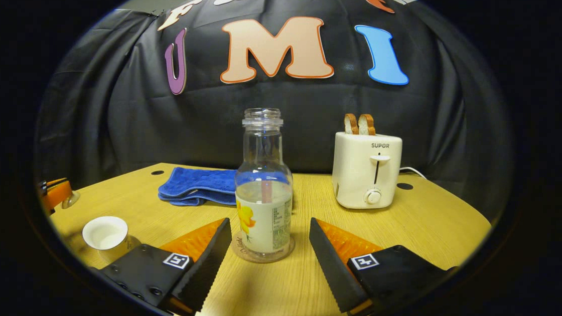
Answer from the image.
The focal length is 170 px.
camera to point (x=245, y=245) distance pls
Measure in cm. 16.5 cm
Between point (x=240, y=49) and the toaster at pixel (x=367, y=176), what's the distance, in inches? 21.9 in
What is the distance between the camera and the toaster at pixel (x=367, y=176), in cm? 25.7 cm
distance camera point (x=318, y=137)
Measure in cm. 47.8 cm
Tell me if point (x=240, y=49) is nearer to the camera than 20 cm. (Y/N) N
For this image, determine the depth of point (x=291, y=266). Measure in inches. 6.1 in
